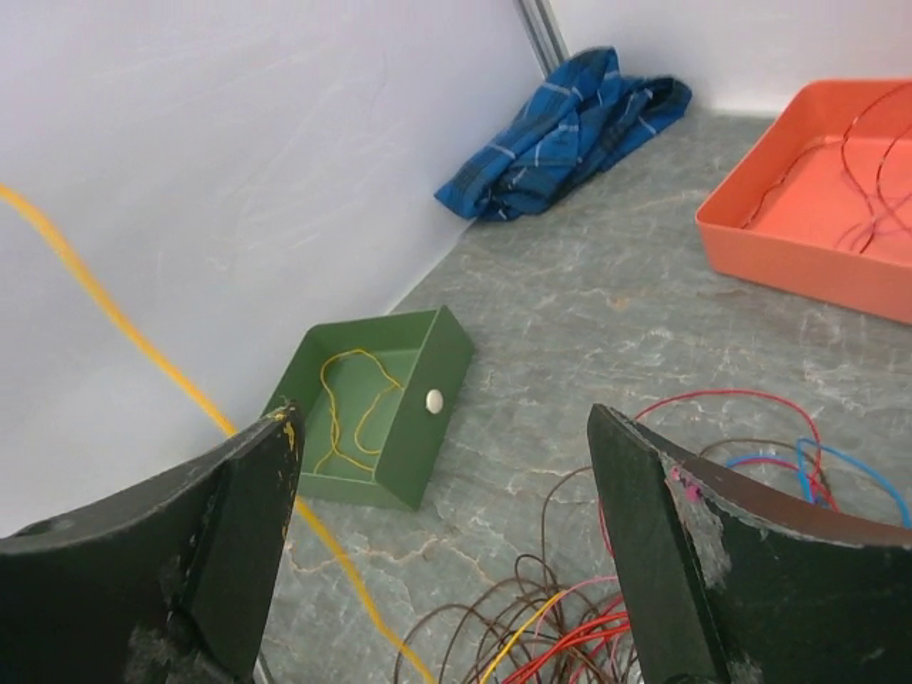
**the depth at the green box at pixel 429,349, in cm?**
50.9

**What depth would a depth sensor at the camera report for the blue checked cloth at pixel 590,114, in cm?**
63.2

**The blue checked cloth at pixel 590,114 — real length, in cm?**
26.3

